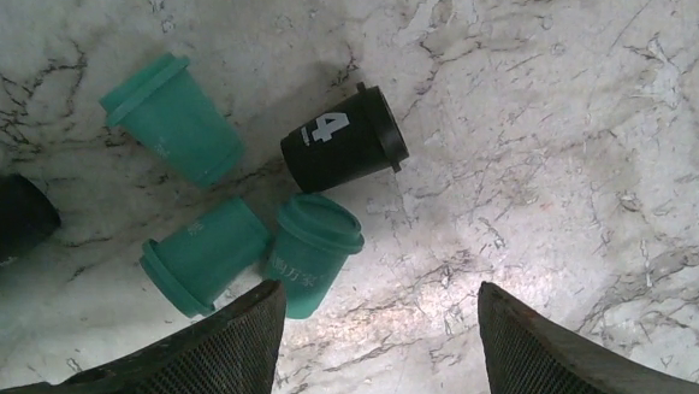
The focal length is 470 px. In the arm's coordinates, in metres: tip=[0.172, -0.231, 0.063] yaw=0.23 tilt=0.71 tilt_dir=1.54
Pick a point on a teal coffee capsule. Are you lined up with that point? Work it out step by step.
Teal coffee capsule: pixel (315, 251)
Spot straight below the gripper: (349, 264)
Offset right in the image ≈ -0.013 m
Offset up in the image ≈ 0.007 m
Image right, in the arm's axes = (cos(yaw), sin(yaw)) = (cos(0.23), sin(0.23)) = (0.974, 0.228)
Image up, in the arm's axes = (-sin(yaw), cos(yaw)) = (-0.228, 0.974)
Move = offset right × image right + offset up × image up = -0.013 × (0.974, 0.228) + 0.007 × (-0.228, 0.974) = (-0.014, 0.004) m
Target = tip + move = (0.172, -0.231) + (-0.014, 0.004) = (0.158, -0.227) m
Distance to move = √((-0.014)² + 0.004²) = 0.015 m
Lined up (within 0.02 m)? 0.015 < 0.02, so yes
